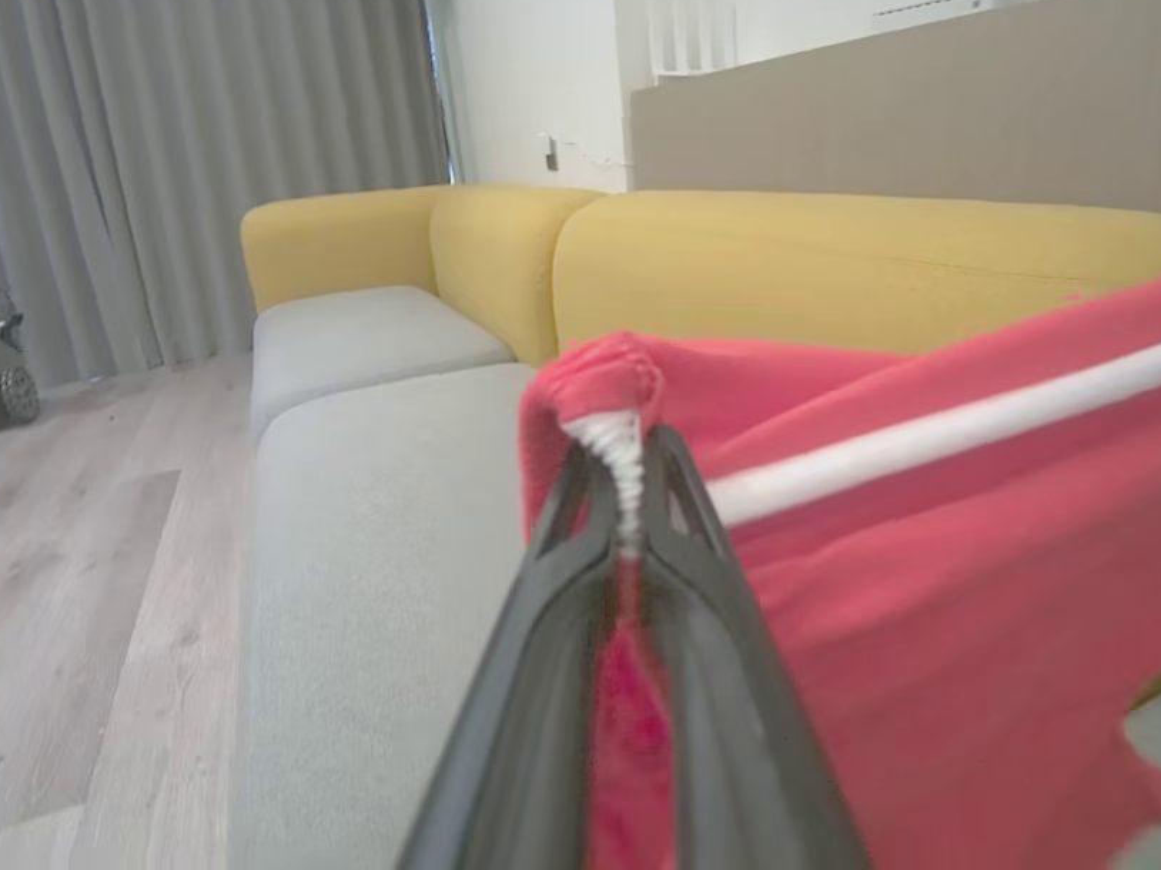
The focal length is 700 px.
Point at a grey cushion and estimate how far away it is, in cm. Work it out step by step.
Position in the image: (422, 344)
Edge pixels: (252, 378), (457, 313)
Apparent span = √((457 - 252)² + (378 - 313)²) = 215 px
Physical span ≈ 54.1 cm
Depth = focal length × physical span / apparent span = 700 × 54.1 / 215 = 176.1 cm
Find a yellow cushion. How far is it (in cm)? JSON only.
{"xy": [498, 223], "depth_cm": 172.8}
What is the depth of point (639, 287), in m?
1.08
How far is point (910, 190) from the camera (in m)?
0.97
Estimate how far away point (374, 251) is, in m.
2.50
